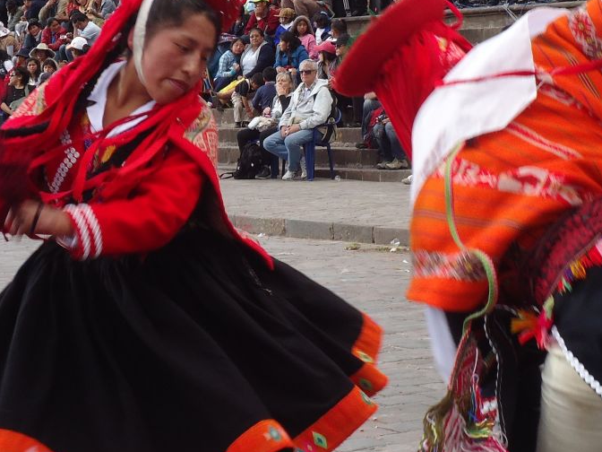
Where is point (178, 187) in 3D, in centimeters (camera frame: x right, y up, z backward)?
(-29, 9, -335)

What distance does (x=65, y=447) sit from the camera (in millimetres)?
3225

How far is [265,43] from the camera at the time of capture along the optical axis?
2034 cm

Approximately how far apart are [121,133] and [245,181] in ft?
48.1

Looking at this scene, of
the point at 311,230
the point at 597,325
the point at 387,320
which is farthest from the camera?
the point at 311,230

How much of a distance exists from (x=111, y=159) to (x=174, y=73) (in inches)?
10.3

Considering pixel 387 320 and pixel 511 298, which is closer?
pixel 511 298

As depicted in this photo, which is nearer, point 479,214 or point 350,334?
point 479,214

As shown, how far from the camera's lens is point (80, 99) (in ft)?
11.7

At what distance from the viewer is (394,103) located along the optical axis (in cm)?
284

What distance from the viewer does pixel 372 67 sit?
2.80 m

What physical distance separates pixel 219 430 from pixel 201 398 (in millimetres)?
87

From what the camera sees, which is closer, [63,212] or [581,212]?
[581,212]

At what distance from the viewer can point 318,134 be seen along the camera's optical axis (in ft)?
59.0

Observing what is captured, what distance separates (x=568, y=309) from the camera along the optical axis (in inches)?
99.2

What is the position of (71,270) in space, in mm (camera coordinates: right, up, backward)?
(-557, -108, -3416)

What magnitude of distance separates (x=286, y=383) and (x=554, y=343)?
3.54 ft

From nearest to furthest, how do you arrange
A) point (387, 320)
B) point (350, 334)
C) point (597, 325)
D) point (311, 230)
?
point (597, 325), point (350, 334), point (387, 320), point (311, 230)

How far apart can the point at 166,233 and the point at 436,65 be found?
2.85 ft

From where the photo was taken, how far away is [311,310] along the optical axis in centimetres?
378

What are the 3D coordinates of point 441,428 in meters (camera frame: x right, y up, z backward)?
(0.29, -0.41, -2.86)

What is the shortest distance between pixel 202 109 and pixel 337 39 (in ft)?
50.8

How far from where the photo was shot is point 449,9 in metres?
2.91
